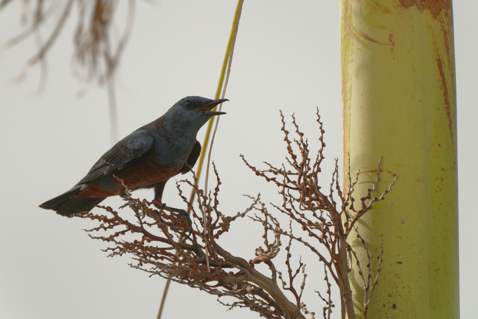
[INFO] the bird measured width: 71 mm
